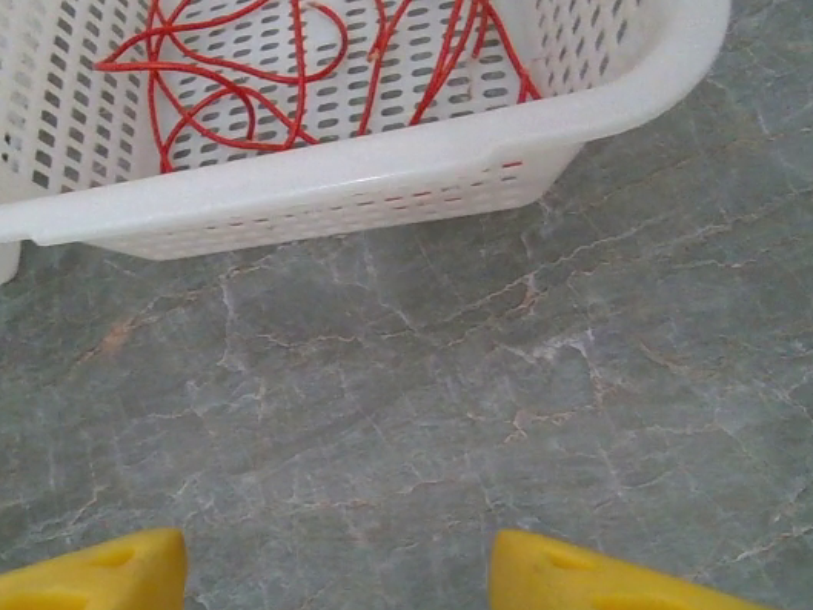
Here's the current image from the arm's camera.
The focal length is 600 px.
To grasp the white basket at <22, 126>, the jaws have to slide left.
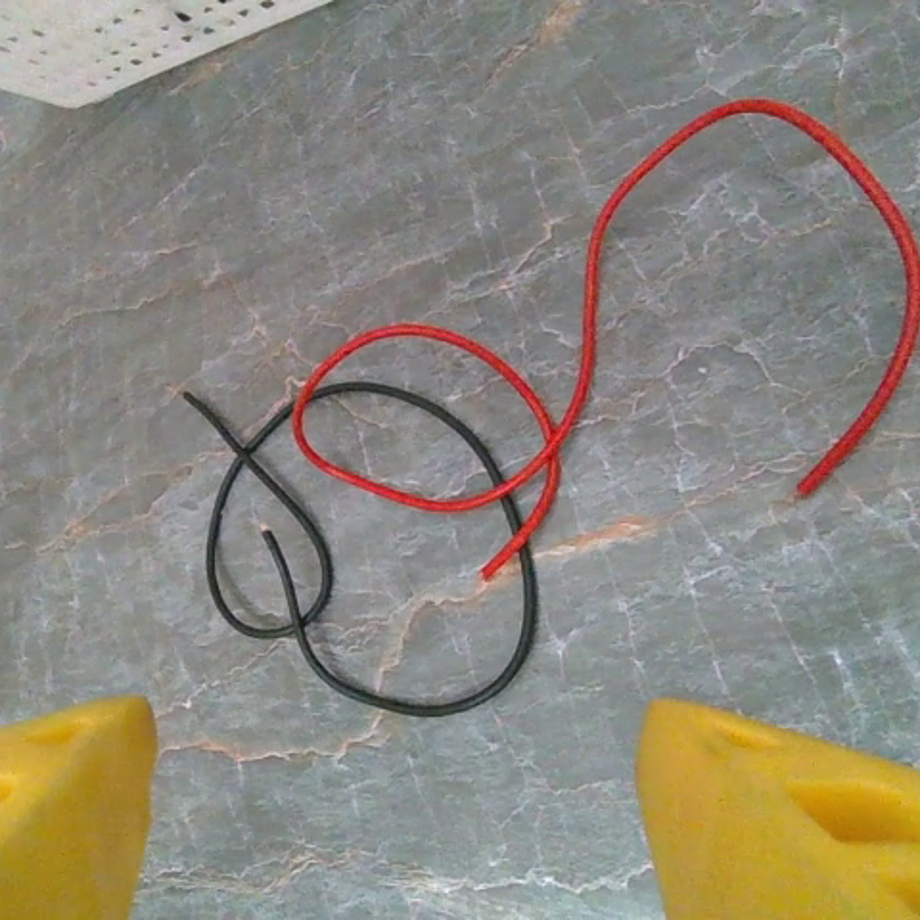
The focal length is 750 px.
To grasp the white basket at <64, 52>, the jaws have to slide left.
